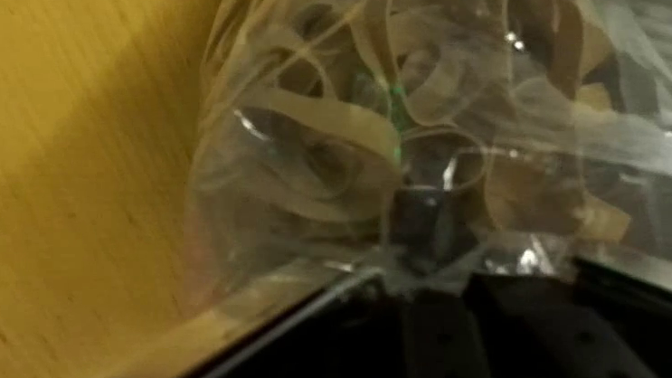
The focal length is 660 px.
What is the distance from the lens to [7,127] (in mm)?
311

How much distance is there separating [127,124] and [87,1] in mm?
62

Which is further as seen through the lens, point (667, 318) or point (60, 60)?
point (60, 60)

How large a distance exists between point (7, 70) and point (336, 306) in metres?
0.248

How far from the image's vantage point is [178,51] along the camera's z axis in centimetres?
31.2

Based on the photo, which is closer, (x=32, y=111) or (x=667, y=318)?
(x=667, y=318)

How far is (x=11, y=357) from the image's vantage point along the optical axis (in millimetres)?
377

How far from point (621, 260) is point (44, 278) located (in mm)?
315

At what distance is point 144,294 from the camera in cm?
37.6

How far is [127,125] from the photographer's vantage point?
0.325m

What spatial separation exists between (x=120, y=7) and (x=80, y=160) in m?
0.081

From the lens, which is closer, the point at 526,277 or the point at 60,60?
the point at 526,277

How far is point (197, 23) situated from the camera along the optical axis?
1.007ft

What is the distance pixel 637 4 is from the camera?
19.4 centimetres

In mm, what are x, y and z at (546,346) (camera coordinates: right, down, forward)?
(30, 23, 98)

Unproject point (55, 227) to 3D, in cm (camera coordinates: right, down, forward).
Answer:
(-14.7, 2.0, 34.3)

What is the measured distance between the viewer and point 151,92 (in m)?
0.319

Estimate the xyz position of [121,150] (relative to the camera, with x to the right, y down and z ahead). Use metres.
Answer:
(-0.108, -0.019, 0.330)

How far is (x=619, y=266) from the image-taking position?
123 mm

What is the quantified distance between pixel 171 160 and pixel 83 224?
0.059m

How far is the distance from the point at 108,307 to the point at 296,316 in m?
0.296
